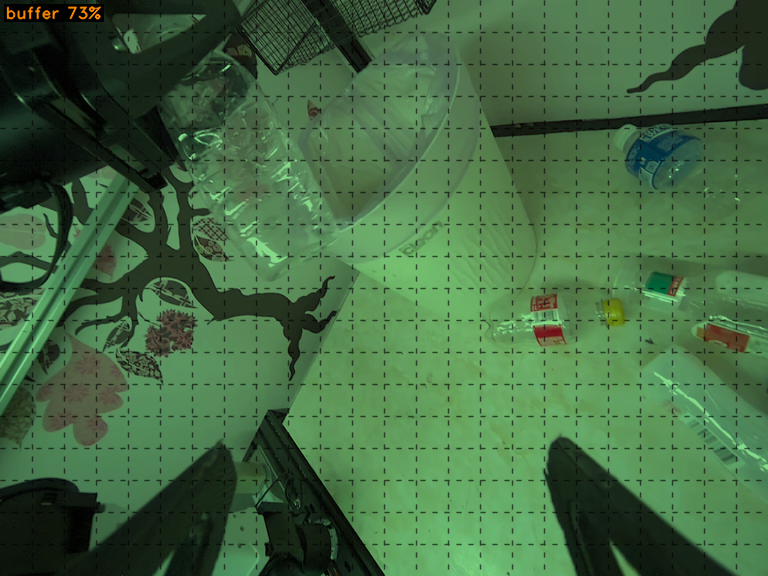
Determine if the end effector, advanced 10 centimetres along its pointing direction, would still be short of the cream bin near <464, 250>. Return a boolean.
True
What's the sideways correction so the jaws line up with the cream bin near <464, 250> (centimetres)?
Right 9.0 centimetres
